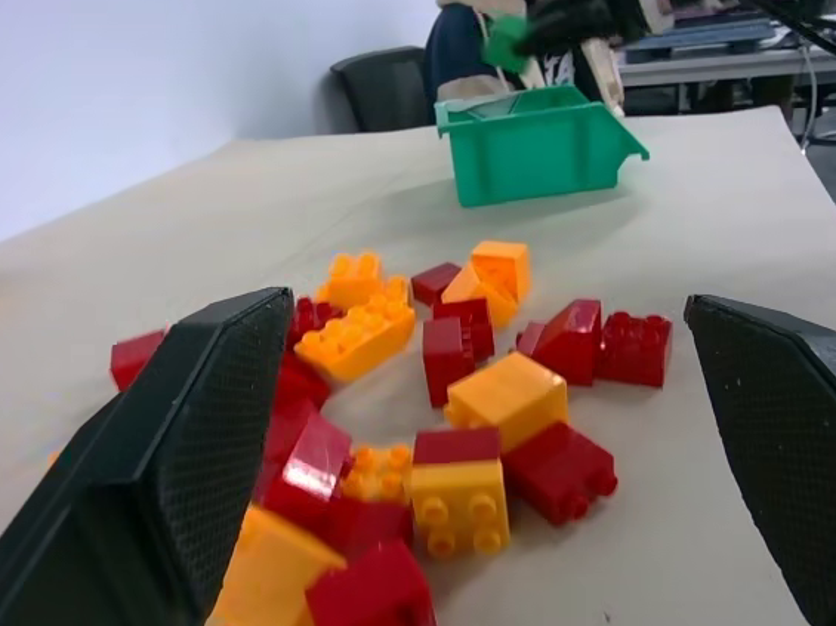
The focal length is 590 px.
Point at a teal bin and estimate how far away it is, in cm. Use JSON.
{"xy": [514, 163], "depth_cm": 50.0}
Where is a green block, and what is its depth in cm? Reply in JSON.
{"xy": [506, 30], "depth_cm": 45.3}
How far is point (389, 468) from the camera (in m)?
0.221
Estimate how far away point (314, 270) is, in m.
0.438
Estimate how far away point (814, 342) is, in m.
0.074
